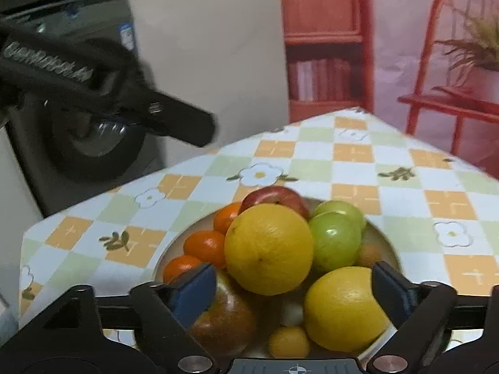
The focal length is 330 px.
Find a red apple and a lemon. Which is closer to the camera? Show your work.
Red apple: pixel (275, 194), depth ≈ 26.8 cm
Lemon: pixel (267, 240), depth ≈ 18.1 cm
Compare the depths: 18.1 < 26.8
Closer: lemon
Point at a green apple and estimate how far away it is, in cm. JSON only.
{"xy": [336, 234], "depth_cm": 22.3}
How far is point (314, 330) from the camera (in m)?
0.195
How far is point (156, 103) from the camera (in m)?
0.144
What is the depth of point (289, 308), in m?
0.238
